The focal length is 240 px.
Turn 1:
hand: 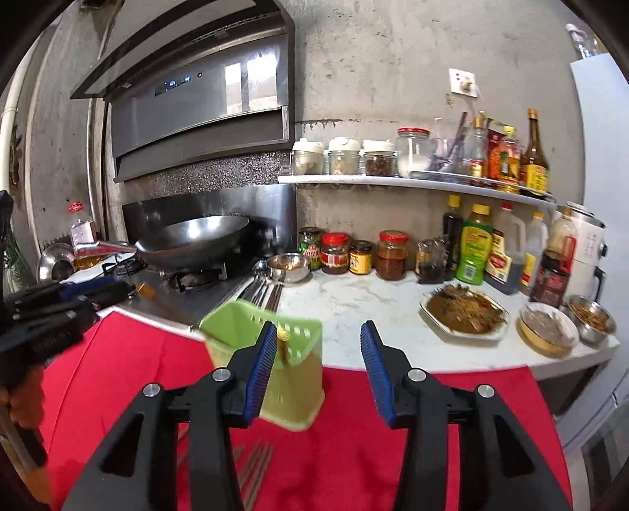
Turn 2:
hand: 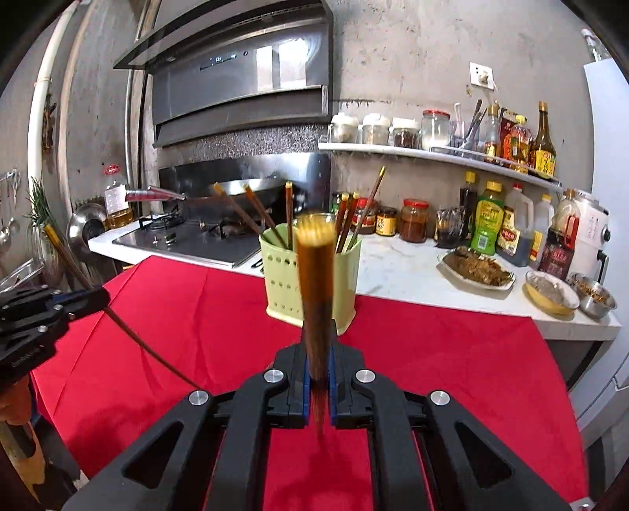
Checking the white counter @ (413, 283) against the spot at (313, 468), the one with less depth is the spot at (313, 468).
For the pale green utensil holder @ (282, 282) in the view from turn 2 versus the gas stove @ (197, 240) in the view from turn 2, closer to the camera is the pale green utensil holder.
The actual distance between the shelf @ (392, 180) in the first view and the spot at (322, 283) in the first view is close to 13.1 in.
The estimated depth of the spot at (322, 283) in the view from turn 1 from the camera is 26.6 in.
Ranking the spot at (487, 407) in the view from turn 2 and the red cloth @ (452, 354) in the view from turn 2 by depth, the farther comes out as the red cloth @ (452, 354) in the view from turn 2.
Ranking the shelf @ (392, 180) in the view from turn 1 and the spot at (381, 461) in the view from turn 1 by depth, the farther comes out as the shelf @ (392, 180) in the view from turn 1.
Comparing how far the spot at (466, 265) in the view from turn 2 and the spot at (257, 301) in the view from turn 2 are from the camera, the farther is the spot at (466, 265) in the view from turn 2.
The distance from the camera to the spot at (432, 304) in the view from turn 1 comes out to 19.6 in.
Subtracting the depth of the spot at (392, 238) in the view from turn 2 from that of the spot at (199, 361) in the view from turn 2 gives -18.3 in.
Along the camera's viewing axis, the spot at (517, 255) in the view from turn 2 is 22.8 in out.
